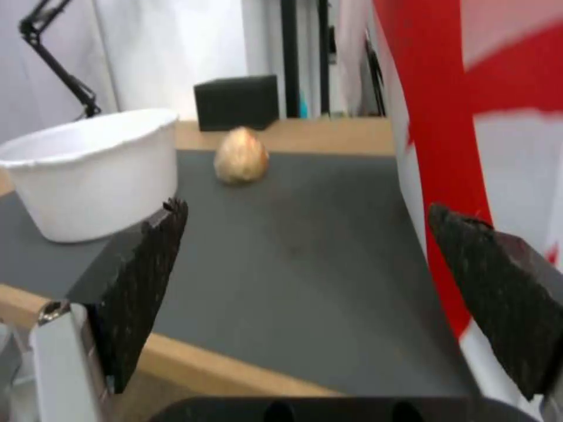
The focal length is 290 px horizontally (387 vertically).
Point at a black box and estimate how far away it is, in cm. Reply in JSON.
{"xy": [231, 103], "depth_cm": 74.8}
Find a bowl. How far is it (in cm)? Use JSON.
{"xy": [88, 177], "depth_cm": 33.0}
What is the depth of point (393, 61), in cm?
19.0
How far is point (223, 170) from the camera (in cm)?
45.7
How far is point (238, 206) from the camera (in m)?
0.417
